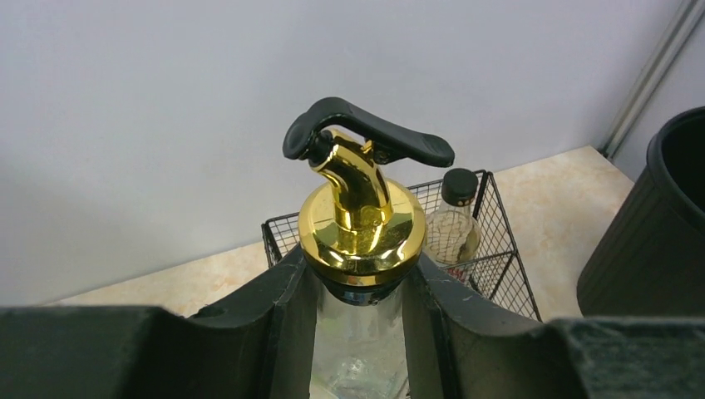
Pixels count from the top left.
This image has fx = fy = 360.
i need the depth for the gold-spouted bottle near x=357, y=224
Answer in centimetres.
Roughly 9.5 centimetres.
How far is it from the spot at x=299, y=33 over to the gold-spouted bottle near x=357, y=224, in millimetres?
About 385 millimetres.
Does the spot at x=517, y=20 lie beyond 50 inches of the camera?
Nope.
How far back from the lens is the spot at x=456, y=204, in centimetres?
It's roughly 32.6 centimetres from the lens.
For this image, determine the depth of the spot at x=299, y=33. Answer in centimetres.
Approximately 41.7 centimetres.
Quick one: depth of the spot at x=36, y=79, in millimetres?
The camera is 366 millimetres from the spot at x=36, y=79.
